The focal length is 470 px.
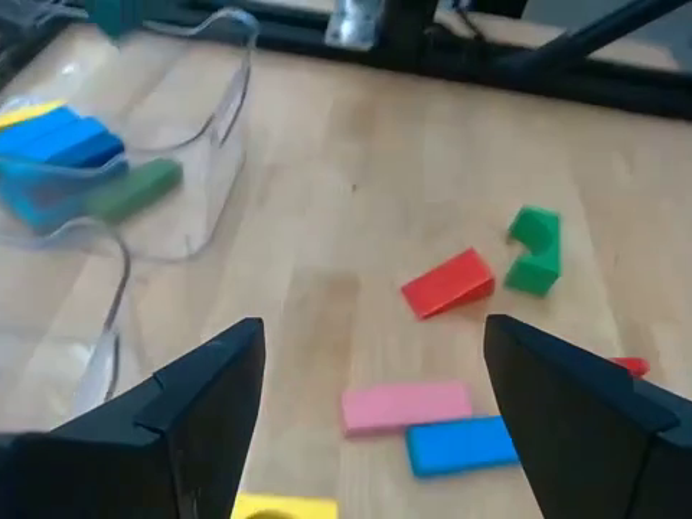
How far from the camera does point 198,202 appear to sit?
36.3cm

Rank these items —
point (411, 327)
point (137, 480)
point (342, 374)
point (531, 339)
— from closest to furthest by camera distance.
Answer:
point (137, 480) → point (531, 339) → point (342, 374) → point (411, 327)

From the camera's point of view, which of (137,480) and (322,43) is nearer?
(137,480)

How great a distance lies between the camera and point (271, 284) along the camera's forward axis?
0.326 m

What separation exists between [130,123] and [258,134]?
0.114 metres

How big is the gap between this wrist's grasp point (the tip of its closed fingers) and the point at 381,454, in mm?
180

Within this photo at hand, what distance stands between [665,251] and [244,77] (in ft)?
1.375

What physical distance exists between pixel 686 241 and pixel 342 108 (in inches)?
13.02

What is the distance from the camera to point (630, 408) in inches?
2.53

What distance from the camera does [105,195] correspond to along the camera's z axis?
33.2 centimetres

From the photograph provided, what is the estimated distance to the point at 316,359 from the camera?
295mm

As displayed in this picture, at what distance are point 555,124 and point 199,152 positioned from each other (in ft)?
1.185

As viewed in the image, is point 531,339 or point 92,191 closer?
point 531,339

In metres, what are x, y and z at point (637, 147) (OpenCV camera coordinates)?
(0.300, -0.115, 0.488)

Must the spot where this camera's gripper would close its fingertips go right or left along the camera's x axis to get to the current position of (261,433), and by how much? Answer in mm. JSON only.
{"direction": "left", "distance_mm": 55}

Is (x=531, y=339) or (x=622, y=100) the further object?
(x=622, y=100)

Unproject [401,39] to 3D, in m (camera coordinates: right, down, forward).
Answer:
(0.059, -0.233, 0.499)

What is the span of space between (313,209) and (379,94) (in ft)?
0.608

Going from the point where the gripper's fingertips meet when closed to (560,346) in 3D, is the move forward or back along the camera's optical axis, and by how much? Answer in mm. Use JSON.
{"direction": "back", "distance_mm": 23}

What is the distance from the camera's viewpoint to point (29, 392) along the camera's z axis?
25.9 centimetres

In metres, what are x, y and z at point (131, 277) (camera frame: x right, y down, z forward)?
(-0.147, 0.012, 0.316)

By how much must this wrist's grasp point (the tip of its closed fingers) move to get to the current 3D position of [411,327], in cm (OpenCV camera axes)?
(3.8, 2.6, 20.9)

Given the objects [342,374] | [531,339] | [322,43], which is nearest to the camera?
[531,339]

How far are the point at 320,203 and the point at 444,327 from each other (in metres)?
0.140

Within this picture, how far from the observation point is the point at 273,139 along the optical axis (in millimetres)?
424

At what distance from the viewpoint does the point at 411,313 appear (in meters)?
0.326

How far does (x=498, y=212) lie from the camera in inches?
15.73
